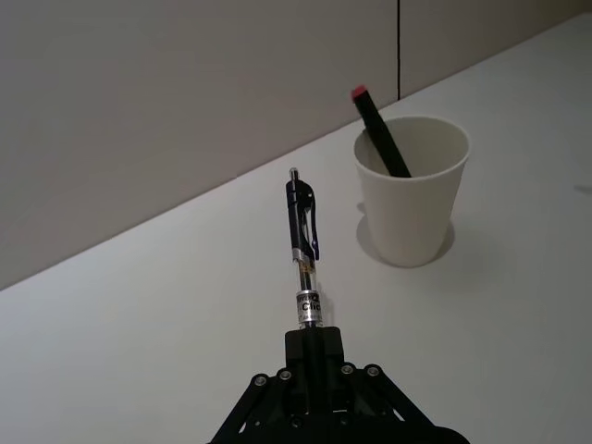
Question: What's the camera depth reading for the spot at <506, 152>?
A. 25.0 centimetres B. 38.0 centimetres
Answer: B

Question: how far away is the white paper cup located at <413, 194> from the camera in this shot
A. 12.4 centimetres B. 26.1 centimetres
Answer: B

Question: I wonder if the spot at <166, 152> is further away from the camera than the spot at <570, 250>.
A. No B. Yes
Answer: B

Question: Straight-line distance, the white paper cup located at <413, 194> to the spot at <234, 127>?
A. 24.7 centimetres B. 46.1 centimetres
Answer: A

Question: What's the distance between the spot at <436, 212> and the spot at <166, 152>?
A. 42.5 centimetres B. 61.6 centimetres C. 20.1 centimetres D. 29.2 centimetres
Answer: D

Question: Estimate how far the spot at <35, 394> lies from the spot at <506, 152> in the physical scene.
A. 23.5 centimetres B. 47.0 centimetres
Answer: B

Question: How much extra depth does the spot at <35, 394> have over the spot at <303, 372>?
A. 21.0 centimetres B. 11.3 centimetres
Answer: B

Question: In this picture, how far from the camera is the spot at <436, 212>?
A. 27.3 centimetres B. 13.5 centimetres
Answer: A

